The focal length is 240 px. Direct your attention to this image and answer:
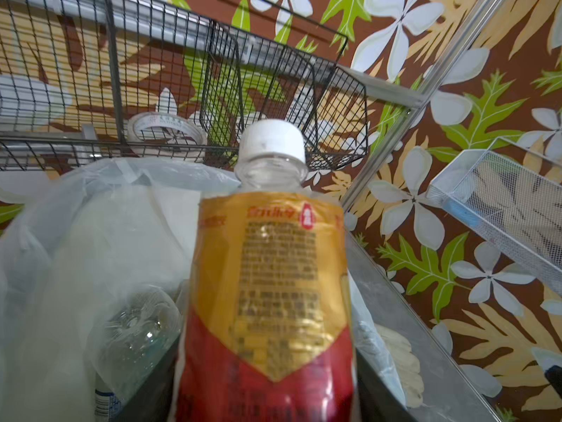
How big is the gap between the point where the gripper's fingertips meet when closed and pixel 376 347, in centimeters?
13.0

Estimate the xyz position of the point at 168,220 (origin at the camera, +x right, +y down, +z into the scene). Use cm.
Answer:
(-12.4, 1.0, 24.6)

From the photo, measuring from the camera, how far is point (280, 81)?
1.370ft

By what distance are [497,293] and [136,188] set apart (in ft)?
2.476

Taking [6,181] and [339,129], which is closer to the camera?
[6,181]

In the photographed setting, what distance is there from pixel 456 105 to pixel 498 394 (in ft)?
2.120

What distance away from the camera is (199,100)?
36.7cm

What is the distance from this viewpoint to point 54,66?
250 millimetres

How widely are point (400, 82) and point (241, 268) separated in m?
0.678

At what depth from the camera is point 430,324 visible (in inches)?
28.01

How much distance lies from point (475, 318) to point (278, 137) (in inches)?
30.06

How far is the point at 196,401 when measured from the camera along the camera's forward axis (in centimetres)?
5.9

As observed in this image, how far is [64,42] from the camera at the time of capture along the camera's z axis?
242 millimetres

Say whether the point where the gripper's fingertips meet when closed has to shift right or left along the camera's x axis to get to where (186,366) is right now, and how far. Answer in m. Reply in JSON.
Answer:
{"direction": "left", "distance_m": 0.017}

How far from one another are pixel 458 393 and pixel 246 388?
2.352ft

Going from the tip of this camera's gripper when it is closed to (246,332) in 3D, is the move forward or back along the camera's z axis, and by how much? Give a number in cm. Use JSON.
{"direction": "back", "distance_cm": 3.4}

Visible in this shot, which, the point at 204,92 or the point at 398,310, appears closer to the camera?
the point at 204,92

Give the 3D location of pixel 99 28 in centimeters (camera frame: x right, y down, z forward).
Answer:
(-20.8, -19.5, 25.0)

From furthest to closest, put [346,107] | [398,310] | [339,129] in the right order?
1. [398,310]
2. [339,129]
3. [346,107]

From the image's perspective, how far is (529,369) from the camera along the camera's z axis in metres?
0.561

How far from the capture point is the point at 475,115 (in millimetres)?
587

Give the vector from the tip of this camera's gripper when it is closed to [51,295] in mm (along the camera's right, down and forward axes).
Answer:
(-137, 0, 43)

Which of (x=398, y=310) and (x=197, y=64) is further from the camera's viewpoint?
(x=398, y=310)

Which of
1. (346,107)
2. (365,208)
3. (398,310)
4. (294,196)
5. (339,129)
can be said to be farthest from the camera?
(365,208)

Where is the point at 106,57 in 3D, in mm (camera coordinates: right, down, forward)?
(-216, -176, 270)

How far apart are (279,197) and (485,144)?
2.283 ft

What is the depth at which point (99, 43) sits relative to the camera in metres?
0.259
